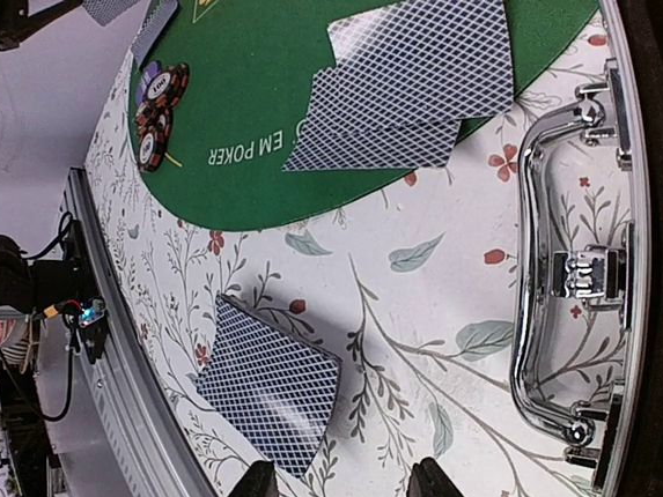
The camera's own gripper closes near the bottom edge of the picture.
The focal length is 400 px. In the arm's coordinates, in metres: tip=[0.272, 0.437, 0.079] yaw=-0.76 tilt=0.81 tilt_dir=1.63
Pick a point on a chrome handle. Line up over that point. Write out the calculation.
Chrome handle: at (568, 121)
Where the gripper would land: (446, 414)
Offset right in the picture ≈ 0.057 m
Offset up in the picture ≈ 0.098 m
Picture right, in the arm's axes = (cos(yaw), sin(yaw)) = (cos(-0.76), sin(-0.76)) = (0.725, -0.689)
Picture up, in the arm's axes = (-sin(yaw), cos(yaw)) = (0.689, 0.725)
Move = offset right * picture right + offset up * picture up = 0.057 * (0.725, -0.689) + 0.098 * (0.689, 0.725) = (0.109, 0.032) m
Target = tip + move = (0.272, 0.437) + (0.109, 0.032) = (0.381, 0.469) m
Length of the move = sqrt(0.109^2 + 0.032^2) = 0.114 m
Lined up before moving (within 0.02 m)? 0.114 >= 0.02, so no
